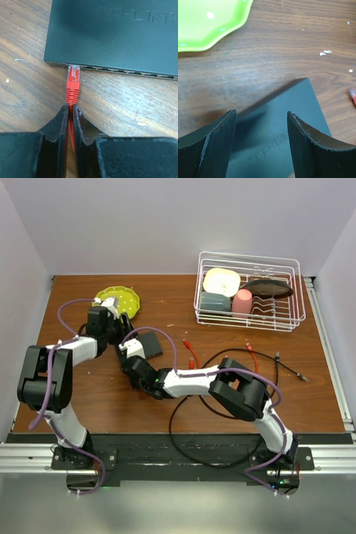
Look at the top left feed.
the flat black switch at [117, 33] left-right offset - right by 1.6 inches
